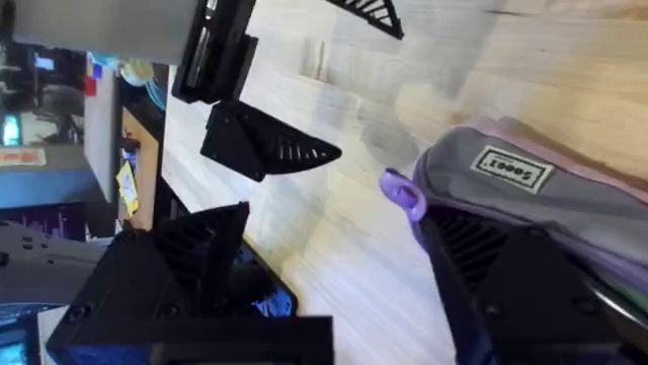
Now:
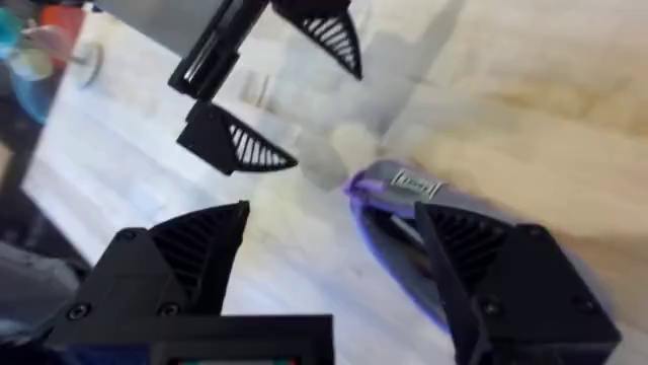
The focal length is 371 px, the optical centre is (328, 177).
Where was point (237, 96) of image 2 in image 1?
[298, 70]
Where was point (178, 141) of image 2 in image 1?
[202, 152]
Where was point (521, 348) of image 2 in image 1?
on the gripper
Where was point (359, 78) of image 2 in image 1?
[399, 38]
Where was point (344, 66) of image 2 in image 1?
[377, 23]
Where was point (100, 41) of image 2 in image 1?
hidden
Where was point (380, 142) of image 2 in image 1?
[454, 103]
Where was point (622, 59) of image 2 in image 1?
out of view
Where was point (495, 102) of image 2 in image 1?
[620, 23]
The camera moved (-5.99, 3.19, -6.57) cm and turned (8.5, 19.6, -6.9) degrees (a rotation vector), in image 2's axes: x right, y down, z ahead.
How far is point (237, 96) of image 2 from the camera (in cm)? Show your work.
Match in image 1: (298, 70)
Lens distortion: small
With the camera's turn undone = (298, 70) rotated by (-8.5, -19.6, 6.9) degrees = (176, 111)
Parallax in x = 176 - 237 = -61 px
Pixels from centre = 176 - 328 = -152 px
Depth = (focal length × move right - pixels from centre × move ahead) / parallax = (371 × (-5.99) - (-152) × (-6.57)) / (-61) = (-2222.29 - 998.64) / (-61) = -3220.93 / (-61) = 52.8 cm
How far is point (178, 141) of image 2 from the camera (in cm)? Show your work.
Match in image 1: (202, 152)
Lens distortion: small
With the camera's turn undone = (202, 152) rotated by (-8.5, -19.6, 6.9) degrees = (37, 181)
Parallax in x = 37 - 178 = -141 px
Pixels from centre = 37 - 328 = -291 px
Depth = (focal length × move right - pixels from centre × move ahead) / parallax = (371 × (-5.99) - (-291) × (-6.57)) / (-141) = (-2222.29 - 1911.87) / (-141) = -4134.16 / (-141) = 29.3 cm
